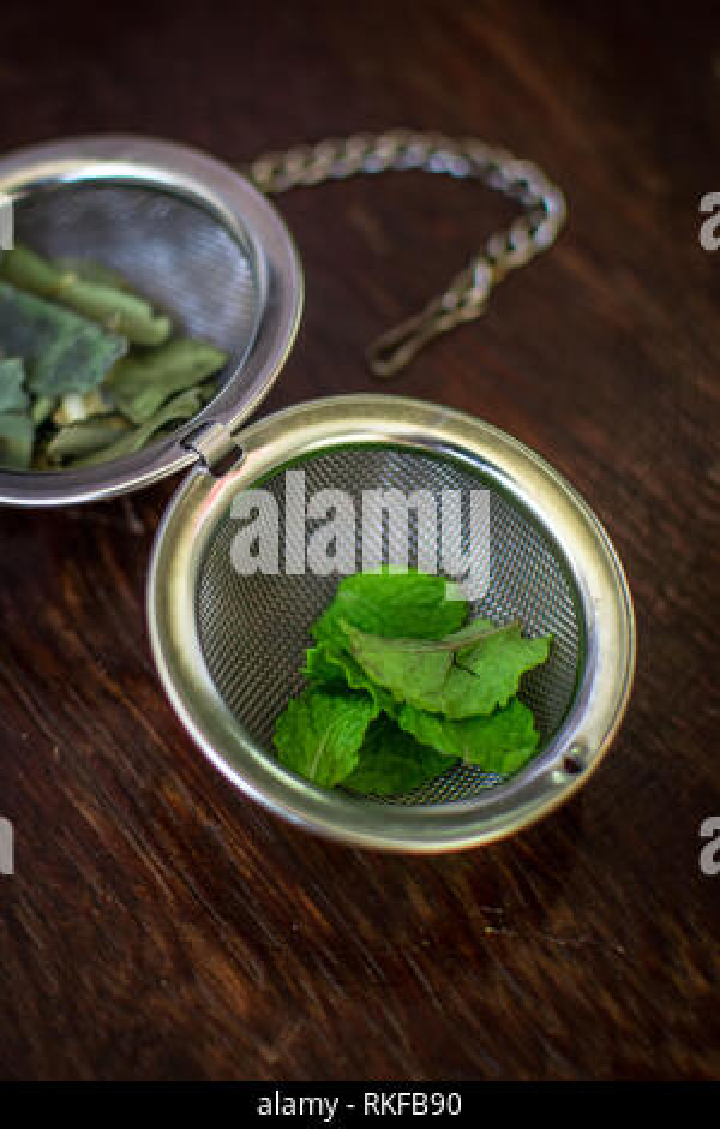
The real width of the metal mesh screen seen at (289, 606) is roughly 3.9 cm.
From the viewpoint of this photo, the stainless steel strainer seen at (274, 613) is 17.0 cm away.
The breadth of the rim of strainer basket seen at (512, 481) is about 4.9 cm.
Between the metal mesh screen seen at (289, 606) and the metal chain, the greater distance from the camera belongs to the metal chain.
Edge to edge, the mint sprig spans 2.7 cm.
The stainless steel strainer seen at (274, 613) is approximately 4.9 cm in width.
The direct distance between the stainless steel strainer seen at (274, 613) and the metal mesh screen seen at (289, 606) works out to 0.2 cm.
